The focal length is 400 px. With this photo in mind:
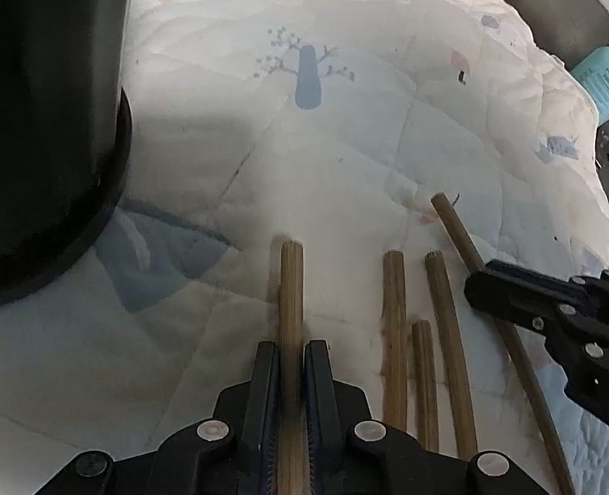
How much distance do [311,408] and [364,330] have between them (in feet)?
0.197

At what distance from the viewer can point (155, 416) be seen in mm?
106

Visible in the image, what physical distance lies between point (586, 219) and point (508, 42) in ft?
0.582

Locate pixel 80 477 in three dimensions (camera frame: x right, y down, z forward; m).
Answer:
(-0.043, 0.045, 0.059)

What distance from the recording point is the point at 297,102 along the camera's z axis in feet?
0.578

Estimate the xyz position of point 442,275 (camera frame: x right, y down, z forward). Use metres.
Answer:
(0.059, 0.012, 0.164)

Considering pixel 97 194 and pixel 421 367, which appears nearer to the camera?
pixel 97 194

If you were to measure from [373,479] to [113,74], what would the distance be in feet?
0.357

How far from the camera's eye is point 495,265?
16.8cm

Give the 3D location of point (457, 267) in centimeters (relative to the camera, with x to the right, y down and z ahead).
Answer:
(7.1, 0.9, 17.7)

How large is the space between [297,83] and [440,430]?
16.6 cm

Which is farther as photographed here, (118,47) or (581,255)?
(581,255)

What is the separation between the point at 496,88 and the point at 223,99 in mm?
221

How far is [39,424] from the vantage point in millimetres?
90

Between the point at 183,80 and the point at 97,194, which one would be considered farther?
the point at 183,80

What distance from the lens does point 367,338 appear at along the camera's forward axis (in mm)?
145

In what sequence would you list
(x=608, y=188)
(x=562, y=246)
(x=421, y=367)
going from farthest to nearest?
(x=608, y=188) → (x=562, y=246) → (x=421, y=367)

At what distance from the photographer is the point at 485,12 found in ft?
1.031

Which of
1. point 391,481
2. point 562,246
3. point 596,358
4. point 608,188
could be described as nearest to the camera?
point 391,481

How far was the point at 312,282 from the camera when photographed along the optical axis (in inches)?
5.72

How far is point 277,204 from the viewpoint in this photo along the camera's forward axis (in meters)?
0.152

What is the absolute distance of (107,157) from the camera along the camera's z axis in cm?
11.1

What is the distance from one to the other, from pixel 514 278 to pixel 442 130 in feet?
0.331
